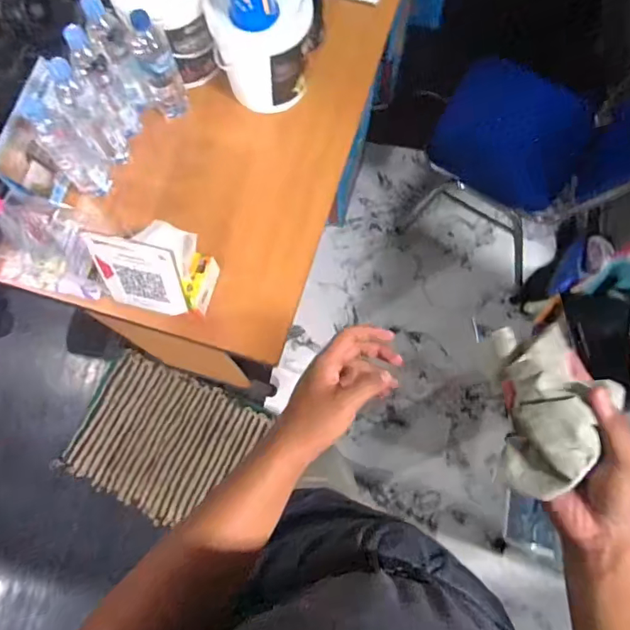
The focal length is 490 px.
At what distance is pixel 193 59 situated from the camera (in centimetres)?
108.5

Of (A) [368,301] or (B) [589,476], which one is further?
(A) [368,301]

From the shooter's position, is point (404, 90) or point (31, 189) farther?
point (404, 90)

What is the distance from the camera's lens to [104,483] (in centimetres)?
166.1

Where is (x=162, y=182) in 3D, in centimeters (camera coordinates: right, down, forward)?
(-33.0, -28.6, 105.8)

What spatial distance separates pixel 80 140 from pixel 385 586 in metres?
0.95

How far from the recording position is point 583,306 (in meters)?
1.20

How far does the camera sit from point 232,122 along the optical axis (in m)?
1.10

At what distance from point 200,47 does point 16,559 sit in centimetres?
167.2

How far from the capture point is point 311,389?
46.8 cm

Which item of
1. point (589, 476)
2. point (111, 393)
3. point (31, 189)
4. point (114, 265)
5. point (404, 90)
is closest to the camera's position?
point (589, 476)

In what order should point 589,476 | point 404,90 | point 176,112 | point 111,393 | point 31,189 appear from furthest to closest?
point 404,90
point 111,393
point 176,112
point 31,189
point 589,476

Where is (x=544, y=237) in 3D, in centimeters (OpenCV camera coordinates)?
(88.2, -29.8, 187.7)

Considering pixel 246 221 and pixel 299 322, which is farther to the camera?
pixel 299 322

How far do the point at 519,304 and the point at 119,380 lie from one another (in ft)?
4.79

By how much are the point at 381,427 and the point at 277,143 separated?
1024mm

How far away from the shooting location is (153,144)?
3.543 feet

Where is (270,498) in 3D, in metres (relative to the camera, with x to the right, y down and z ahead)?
(-0.042, 0.171, 0.456)

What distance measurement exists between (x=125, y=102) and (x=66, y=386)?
3.855ft

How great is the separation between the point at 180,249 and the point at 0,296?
1438 millimetres

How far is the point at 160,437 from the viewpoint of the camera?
168.9 centimetres

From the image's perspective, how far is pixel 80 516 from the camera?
1640 millimetres

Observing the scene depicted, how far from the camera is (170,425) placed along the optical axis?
1.70 metres
